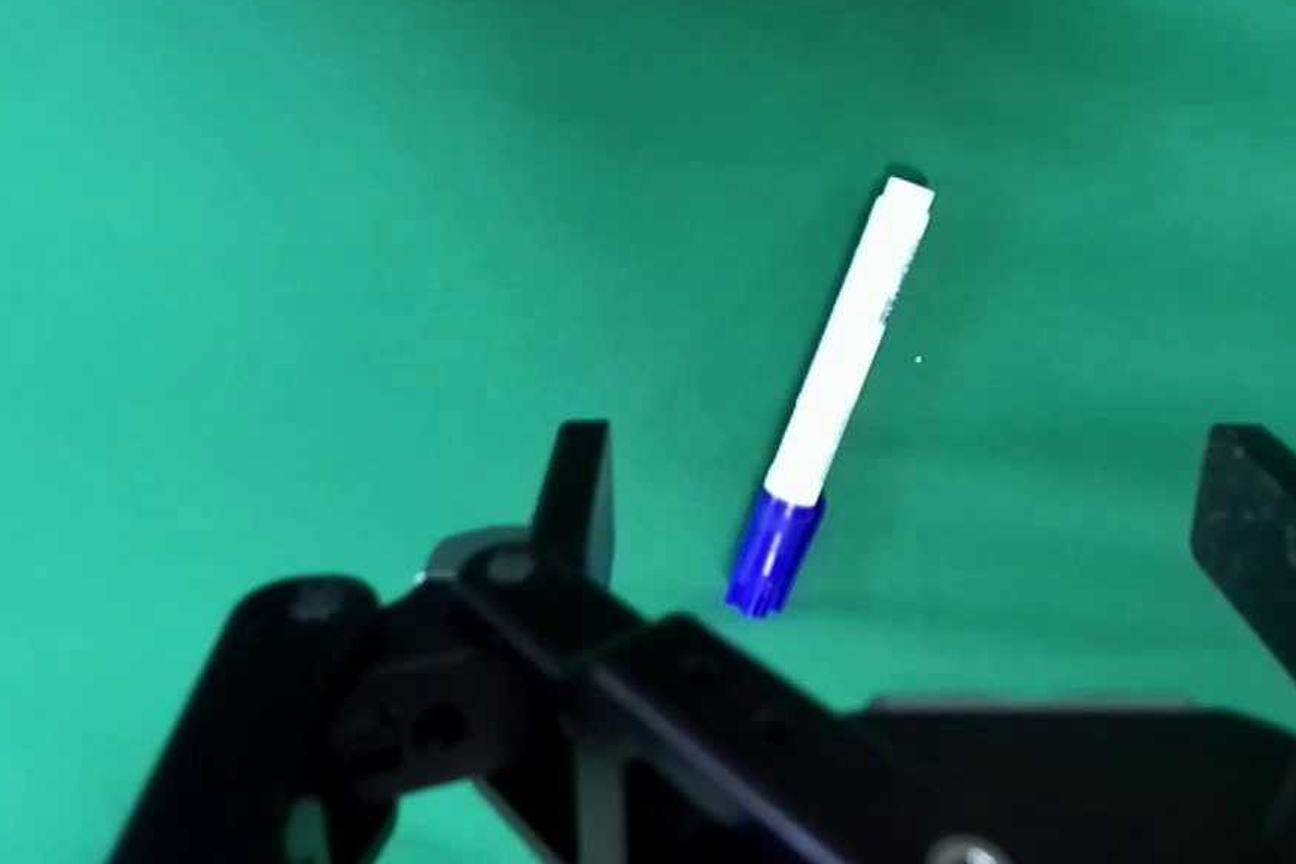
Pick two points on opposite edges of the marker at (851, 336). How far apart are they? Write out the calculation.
Physical span ~ 13.3 cm
Endpoints: (750, 616), (908, 182)
Span in pixels = sqrt((908 - 750)**2 + (616 - 182)**2) = 462 px
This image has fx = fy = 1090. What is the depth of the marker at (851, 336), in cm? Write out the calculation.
Distance from the camera = focal length * physical span / span in pixels = 1090 * 13.3 / 462 = 31.4 cm
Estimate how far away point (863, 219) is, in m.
0.307
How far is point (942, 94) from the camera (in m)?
0.300
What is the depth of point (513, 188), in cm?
30.3
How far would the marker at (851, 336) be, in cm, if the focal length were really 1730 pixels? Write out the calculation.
Distance from the camera = focal length * physical span / span in pixels = 1730 * 13.3 / 462 = 49.8 cm
